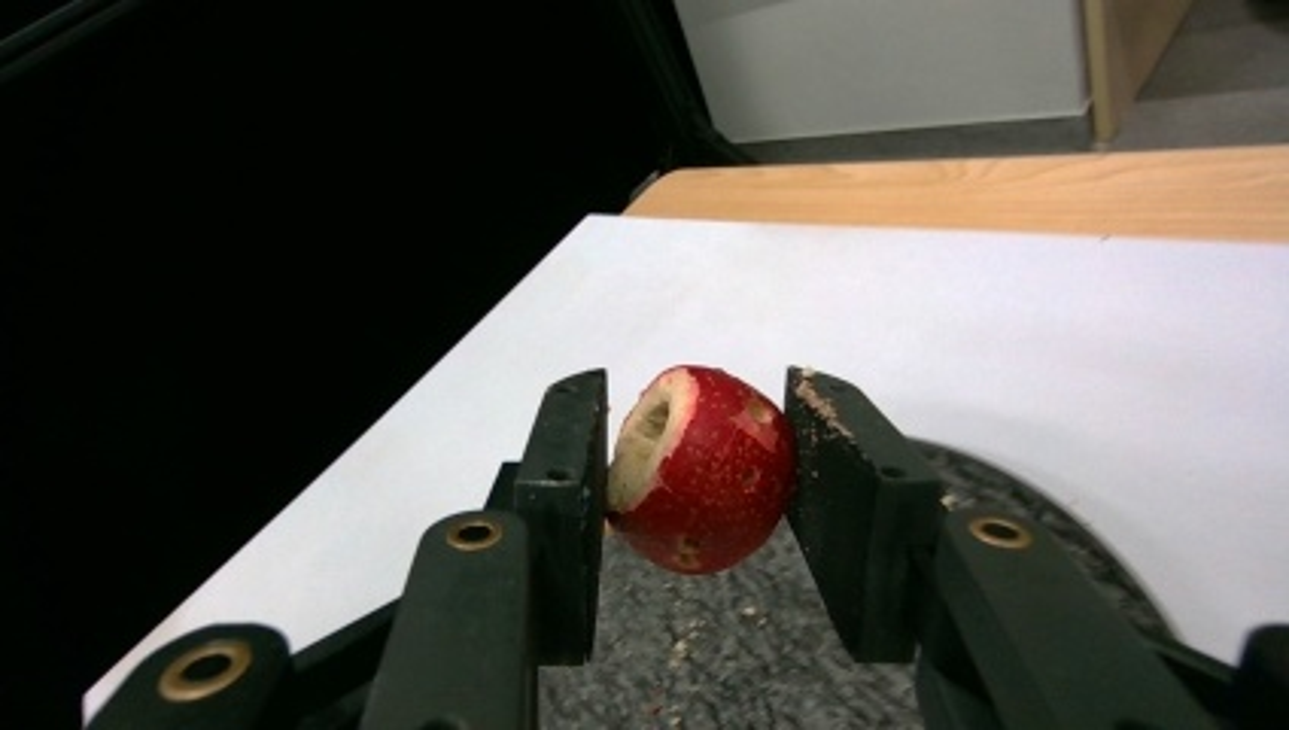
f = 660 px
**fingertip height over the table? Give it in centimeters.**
~15.5 cm.

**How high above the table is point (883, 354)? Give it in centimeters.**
~0.0 cm.

